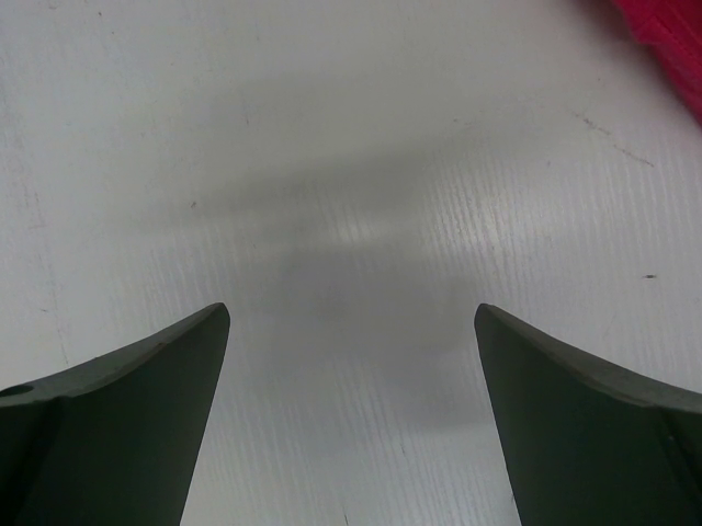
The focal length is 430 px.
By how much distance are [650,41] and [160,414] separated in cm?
20.8

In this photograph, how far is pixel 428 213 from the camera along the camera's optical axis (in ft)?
0.648

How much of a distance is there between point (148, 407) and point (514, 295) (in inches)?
6.26

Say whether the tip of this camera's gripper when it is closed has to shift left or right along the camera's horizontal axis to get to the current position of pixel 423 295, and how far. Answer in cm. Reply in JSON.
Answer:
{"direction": "right", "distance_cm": 3.5}

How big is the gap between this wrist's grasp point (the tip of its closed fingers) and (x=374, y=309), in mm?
56

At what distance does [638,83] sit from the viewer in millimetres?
184

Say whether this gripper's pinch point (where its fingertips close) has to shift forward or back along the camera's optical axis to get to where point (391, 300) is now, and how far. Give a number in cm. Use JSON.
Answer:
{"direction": "forward", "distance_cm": 5.3}

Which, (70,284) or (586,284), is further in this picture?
(70,284)

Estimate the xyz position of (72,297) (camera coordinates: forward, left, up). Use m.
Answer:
(0.219, 0.144, -0.015)

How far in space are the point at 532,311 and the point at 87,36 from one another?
251 millimetres

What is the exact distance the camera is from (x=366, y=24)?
19.3 cm

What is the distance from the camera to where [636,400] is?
0.071 metres

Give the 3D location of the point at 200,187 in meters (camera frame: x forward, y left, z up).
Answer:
(0.207, 0.074, 0.039)

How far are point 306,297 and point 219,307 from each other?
0.219 ft

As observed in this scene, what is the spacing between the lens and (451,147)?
0.194m

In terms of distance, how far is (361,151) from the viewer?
7.80 inches

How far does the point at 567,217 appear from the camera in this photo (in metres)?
0.192

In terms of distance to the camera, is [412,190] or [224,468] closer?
[412,190]

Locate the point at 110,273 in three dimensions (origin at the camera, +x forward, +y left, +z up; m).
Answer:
(0.216, 0.123, -0.002)

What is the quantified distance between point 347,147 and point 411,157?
0.030 meters

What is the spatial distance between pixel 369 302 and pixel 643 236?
0.415 ft

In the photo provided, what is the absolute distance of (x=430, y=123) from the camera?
194mm

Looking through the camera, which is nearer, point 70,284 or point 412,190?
point 412,190

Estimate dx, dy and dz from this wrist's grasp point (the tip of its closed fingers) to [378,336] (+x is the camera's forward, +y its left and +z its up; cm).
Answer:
(5.5, -1.4, -1.5)

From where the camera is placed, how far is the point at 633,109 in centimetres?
18.5
